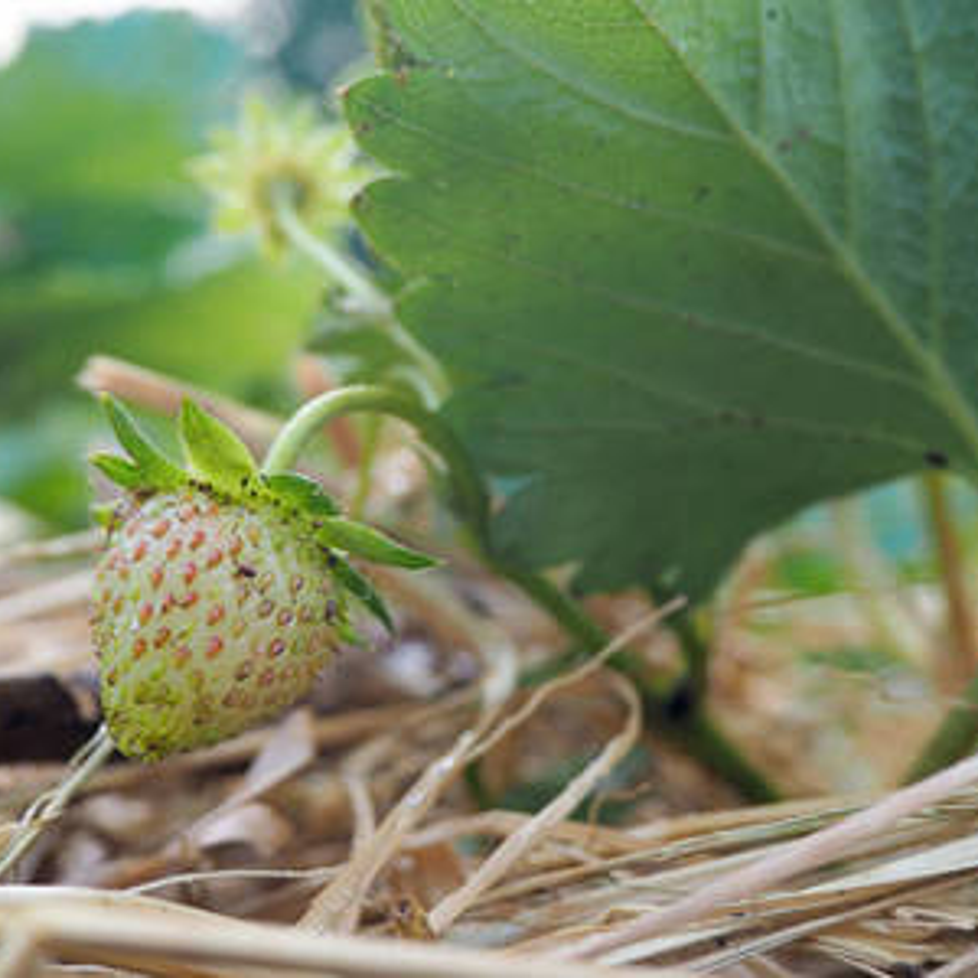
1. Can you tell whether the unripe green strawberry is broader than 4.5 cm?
no
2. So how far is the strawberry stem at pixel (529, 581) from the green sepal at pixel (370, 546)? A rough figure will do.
around 3 cm
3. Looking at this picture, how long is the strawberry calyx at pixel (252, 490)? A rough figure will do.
around 3 cm
